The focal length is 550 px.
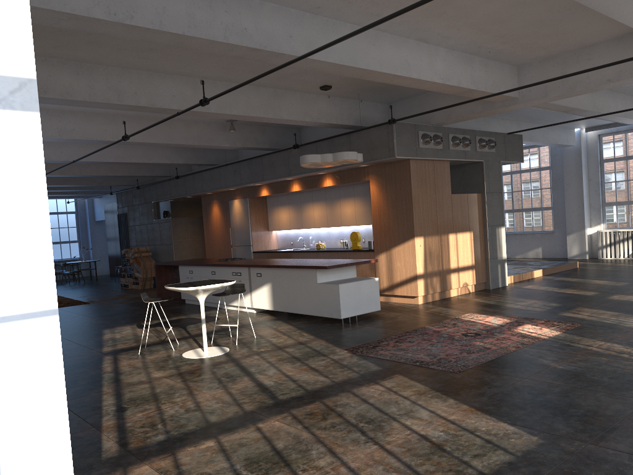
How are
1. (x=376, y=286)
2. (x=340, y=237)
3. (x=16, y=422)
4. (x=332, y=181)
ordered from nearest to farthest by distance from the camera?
(x=16, y=422), (x=376, y=286), (x=332, y=181), (x=340, y=237)

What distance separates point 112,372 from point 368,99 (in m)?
6.75

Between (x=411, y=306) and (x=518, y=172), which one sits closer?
(x=411, y=306)

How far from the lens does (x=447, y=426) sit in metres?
4.22

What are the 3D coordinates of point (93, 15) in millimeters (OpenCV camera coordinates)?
(-2053, -1947, 4551)

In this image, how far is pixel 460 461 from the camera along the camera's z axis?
11.8 ft

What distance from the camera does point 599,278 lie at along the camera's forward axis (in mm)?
12116

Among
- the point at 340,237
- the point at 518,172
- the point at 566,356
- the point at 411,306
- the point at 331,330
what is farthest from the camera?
the point at 518,172

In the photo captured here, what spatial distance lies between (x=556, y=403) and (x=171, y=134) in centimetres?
912

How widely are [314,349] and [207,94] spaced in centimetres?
425

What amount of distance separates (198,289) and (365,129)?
15.4ft

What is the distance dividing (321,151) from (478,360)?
6.36 m

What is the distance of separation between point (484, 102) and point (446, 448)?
708 centimetres

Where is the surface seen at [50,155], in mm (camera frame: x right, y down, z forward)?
(-6475, -2100, 12243)

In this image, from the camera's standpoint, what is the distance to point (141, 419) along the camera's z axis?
4.89 meters

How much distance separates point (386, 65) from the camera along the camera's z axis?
6.90 metres

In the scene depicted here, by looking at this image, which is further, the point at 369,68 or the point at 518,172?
the point at 518,172

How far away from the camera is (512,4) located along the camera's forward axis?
20.4 ft

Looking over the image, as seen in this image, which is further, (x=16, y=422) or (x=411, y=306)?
(x=411, y=306)

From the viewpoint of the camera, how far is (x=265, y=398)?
5.23 meters

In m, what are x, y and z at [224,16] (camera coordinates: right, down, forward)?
(-1.14, -2.29, 5.37)

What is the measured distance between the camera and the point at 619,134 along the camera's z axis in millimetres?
16090

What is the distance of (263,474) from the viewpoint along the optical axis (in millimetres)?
3613
